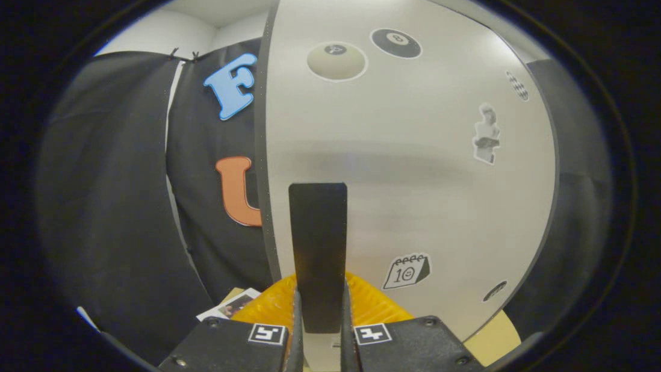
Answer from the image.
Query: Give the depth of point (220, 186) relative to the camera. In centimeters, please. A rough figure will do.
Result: 72 centimeters.
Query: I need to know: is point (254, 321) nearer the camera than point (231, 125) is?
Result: Yes.
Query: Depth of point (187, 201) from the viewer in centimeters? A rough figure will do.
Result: 73 centimeters.
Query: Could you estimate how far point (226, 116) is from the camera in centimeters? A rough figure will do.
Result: 69 centimeters.
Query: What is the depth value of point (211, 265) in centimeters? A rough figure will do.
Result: 74 centimeters.
